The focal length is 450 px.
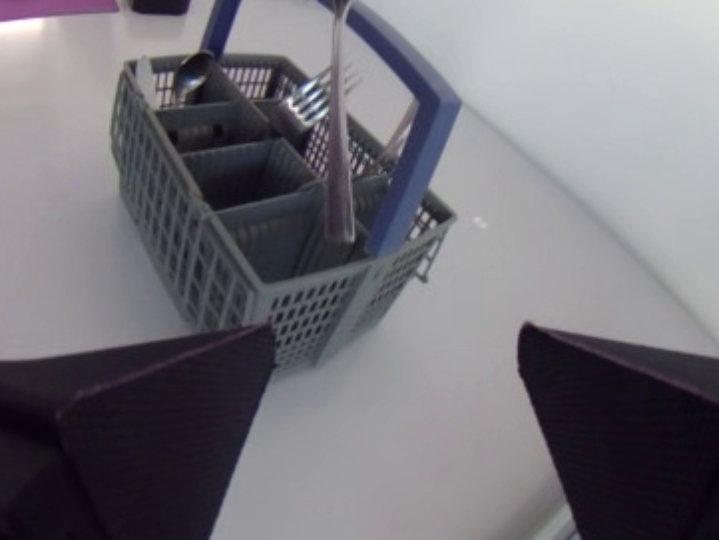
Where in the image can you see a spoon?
(337, 106)

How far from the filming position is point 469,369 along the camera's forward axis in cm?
36.0

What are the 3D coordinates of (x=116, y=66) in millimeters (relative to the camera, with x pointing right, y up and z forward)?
(-313, 242, 468)

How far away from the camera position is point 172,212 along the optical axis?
248 mm

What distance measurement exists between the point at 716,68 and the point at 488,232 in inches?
17.06

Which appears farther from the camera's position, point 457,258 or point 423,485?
point 457,258

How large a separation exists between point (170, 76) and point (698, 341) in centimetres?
72.8

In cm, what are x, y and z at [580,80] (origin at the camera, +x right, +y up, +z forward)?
(35.5, 30.1, 62.1)

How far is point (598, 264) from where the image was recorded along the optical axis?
562 millimetres

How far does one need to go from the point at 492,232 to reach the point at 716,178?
0.373 meters

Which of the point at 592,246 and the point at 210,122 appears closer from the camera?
the point at 210,122

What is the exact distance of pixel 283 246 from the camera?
27.7 cm

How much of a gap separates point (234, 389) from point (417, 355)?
0.931 feet

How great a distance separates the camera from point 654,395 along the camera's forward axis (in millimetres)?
55

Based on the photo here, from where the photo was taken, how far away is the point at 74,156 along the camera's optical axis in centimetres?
35.1

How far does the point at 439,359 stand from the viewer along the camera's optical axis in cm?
35.6

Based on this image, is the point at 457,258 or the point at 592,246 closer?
the point at 457,258

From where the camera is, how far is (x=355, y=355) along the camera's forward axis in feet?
1.093
